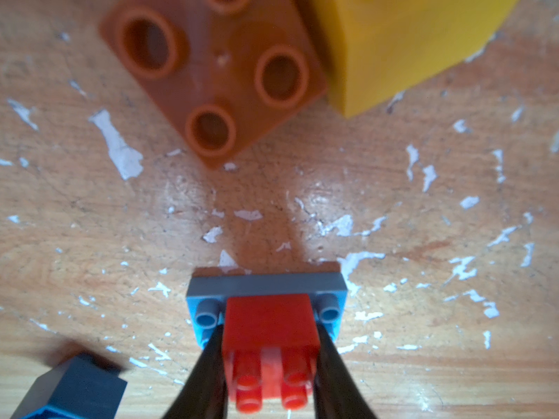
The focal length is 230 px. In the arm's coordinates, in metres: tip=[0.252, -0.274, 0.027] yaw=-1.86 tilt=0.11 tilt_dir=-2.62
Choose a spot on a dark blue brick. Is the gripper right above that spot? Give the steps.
Dark blue brick: pixel (73, 388)
Going straight down, the gripper lands at: (267, 335)
Gap right in the image: about -0.089 m
Gap up in the image: about -0.031 m
Image right, in the arm's axes = (cos(yaw), sin(yaw)) = (cos(-1.86), sin(-1.86)) = (-0.285, -0.958)
Image up, in the arm's axes = (-sin(yaw), cos(yaw)) = (0.958, -0.285)
Move = gap right * image right + gap up * image up = -0.089 * (-0.285, -0.958) + (-0.031) * (0.958, -0.285) = (-0.004, 0.094) m
New position = tip + move = (0.252, -0.274) + (-0.004, 0.094) = (0.248, -0.180) m
Length of the move = sqrt((-0.004)^2 + 0.094^2) = 0.094 m
Lined up (within 0.02 m)? 0.094 >= 0.02, so no
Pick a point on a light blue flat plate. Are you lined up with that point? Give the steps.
Light blue flat plate: pixel (266, 286)
Going straight down, the gripper lands at: (267, 335)
Gap right in the image: about 0.000 m
Gap up in the image: about 0.017 m
Image right, in the arm's axes = (cos(yaw), sin(yaw)) = (cos(-1.86), sin(-1.86)) = (-0.285, -0.958)
Image up, in the arm's axes = (-sin(yaw), cos(yaw)) = (0.958, -0.285)
Move = gap right * image right + gap up * image up = 0.000 * (-0.285, -0.958) + 0.017 * (0.958, -0.285) = (0.016, -0.005) m
New position = tip + move = (0.252, -0.274) + (0.016, -0.005) = (0.268, -0.279) m
Length of the move = sqrt(0.016^2 + (-0.005)^2) = 0.017 m
Lined up (within 0.02 m)? 0.017 < 0.02, so yes
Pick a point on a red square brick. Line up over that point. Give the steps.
Red square brick: pixel (271, 333)
Going straight down, the gripper lands at: (267, 335)
Gap right in the image: about 0.001 m
Gap up in the image: about 0.017 m
Image right, in the arm's axes = (cos(yaw), sin(yaw)) = (cos(-1.86), sin(-1.86)) = (-0.285, -0.958)
Image up, in the arm's axes = (-sin(yaw), cos(yaw)) = (0.958, -0.285)
Move = gap right * image right + gap up * image up = 0.001 * (-0.285, -0.958) + 0.017 * (0.958, -0.285) = (0.016, -0.006) m
New position = tip + move = (0.252, -0.274) + (0.016, -0.006) = (0.268, -0.280) m
Length of the move = sqrt(0.016^2 + (-0.006)^2) = 0.017 m
Lined up to begin with (within 0.02 m)? 0.017 < 0.02, so yes
